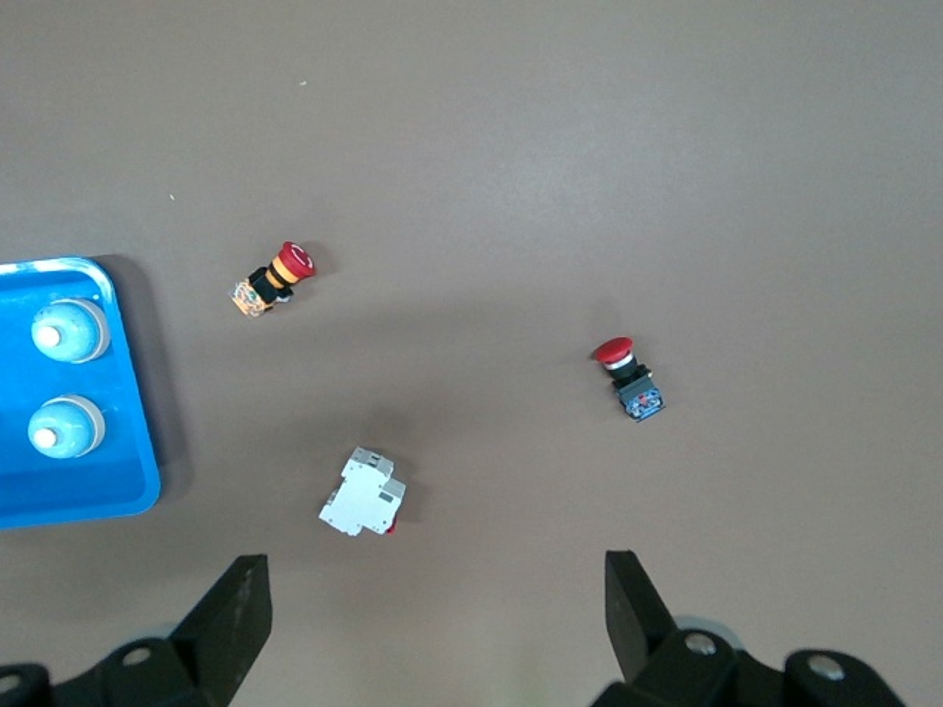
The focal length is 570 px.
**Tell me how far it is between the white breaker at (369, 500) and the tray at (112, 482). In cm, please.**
28.3 cm.

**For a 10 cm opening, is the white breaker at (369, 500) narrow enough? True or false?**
True.

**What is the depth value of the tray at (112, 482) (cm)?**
60.2 cm.

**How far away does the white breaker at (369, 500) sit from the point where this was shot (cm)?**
56.7 cm.

